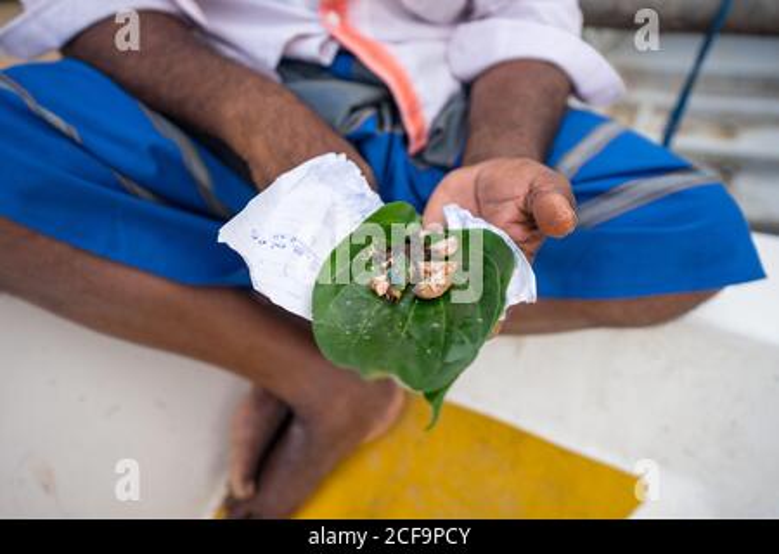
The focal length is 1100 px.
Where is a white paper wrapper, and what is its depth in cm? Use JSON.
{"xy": [319, 227], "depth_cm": 67.3}
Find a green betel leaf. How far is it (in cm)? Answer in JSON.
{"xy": [409, 317], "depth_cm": 66.5}
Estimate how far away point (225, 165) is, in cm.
87.1
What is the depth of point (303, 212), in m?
0.675
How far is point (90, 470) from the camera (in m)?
0.970
